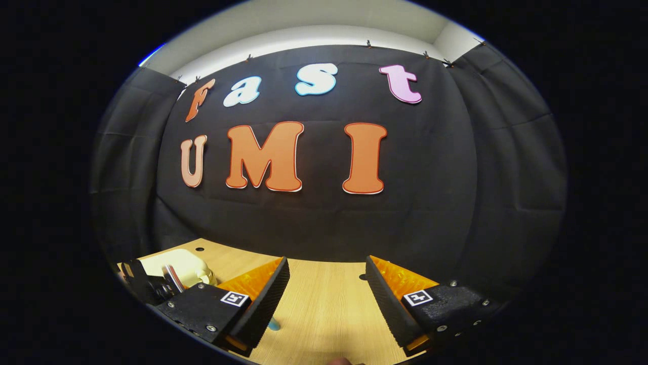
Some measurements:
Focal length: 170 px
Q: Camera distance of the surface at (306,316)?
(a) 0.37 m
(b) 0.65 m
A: a
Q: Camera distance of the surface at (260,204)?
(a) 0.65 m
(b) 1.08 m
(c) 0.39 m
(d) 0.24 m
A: a
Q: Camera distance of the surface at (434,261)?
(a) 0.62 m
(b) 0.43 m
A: a
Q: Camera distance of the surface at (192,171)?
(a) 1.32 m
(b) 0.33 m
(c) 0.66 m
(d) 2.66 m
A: c
